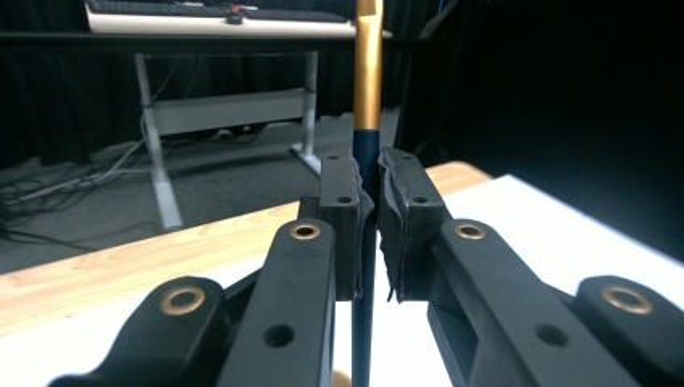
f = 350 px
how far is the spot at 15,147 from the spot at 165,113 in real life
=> about 74.3 centimetres
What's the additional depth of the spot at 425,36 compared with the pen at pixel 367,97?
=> about 119.3 centimetres
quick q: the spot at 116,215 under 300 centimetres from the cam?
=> yes
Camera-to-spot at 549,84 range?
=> about 99.1 centimetres
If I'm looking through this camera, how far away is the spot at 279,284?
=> about 6.0 centimetres
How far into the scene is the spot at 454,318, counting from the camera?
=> about 7.6 centimetres
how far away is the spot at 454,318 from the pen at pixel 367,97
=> about 5.6 centimetres
